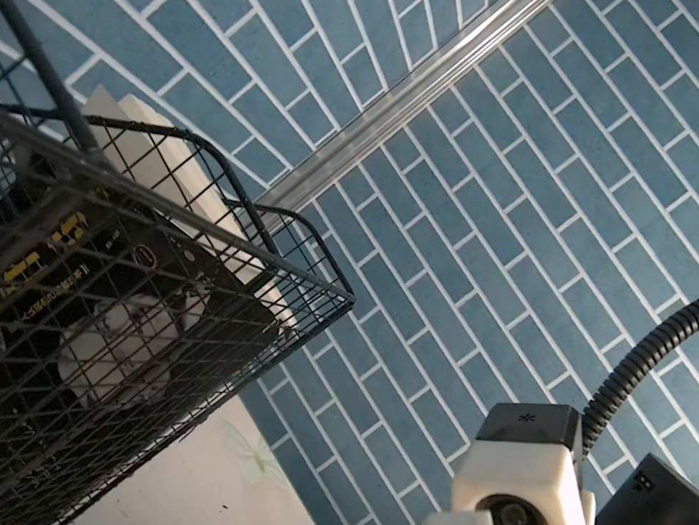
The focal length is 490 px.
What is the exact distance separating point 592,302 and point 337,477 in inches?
16.27

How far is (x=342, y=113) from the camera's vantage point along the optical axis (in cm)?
68.6

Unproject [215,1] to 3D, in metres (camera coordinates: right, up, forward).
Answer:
(-0.104, 0.197, 0.480)

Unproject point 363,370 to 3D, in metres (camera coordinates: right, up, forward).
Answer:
(0.022, -0.143, 0.675)

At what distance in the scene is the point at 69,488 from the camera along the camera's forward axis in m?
0.286

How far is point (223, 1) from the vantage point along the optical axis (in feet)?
1.589

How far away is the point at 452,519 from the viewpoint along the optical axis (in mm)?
79

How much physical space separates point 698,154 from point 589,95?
0.158 meters

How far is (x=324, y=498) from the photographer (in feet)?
2.160

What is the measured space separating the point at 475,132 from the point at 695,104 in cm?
28.4

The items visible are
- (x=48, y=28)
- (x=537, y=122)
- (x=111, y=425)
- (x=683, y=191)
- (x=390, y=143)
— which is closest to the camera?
(x=111, y=425)

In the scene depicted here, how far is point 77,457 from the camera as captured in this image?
0.282 m

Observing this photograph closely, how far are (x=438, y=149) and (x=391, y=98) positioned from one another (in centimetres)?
8.7

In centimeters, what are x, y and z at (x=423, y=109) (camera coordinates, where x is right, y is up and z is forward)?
(10.8, 19.2, 71.3)

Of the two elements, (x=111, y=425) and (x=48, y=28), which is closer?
(x=111, y=425)

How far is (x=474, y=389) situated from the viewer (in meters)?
0.620

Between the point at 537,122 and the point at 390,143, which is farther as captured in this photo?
the point at 390,143

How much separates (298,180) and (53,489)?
0.494 meters

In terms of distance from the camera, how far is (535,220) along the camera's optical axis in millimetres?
636

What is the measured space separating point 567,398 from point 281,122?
0.476 m

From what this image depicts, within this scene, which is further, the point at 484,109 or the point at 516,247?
the point at 484,109

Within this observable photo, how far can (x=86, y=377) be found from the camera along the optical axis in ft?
0.887

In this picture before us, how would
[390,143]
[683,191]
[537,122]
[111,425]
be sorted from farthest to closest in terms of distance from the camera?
[390,143] > [537,122] > [683,191] > [111,425]
